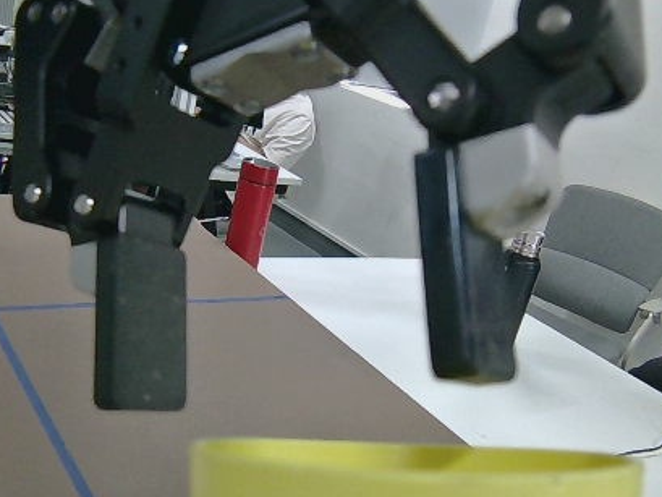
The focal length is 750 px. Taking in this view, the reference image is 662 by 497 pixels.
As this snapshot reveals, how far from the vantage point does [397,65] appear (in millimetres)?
164

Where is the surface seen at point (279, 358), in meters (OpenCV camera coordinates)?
(-0.061, 0.130, 0.875)

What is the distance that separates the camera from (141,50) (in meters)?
0.200

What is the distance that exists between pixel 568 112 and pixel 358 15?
0.050 metres

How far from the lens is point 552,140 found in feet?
0.520

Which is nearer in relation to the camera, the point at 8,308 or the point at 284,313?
the point at 8,308

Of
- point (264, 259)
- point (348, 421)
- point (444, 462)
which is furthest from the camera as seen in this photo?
point (264, 259)

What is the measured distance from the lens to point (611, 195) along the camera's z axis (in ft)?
8.542

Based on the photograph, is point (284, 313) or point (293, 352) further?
point (284, 313)

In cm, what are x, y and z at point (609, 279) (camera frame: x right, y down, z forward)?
(93.4, 10.4, 251.8)

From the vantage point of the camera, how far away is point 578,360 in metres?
1.385

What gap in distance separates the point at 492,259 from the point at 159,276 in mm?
110

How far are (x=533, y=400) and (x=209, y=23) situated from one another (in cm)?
108.7

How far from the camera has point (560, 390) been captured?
1240mm

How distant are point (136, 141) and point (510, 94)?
0.105 meters

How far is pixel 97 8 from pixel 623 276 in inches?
99.37

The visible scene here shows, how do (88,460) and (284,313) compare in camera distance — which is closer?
(88,460)

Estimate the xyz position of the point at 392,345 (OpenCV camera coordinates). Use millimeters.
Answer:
(103, 163, 1248)

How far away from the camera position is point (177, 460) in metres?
0.643

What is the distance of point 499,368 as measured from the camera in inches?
6.70

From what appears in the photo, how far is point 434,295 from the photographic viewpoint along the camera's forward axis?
0.546 feet

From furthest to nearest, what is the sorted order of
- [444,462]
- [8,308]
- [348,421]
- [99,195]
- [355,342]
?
[355,342] → [8,308] → [348,421] → [99,195] → [444,462]

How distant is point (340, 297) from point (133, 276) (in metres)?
1.186
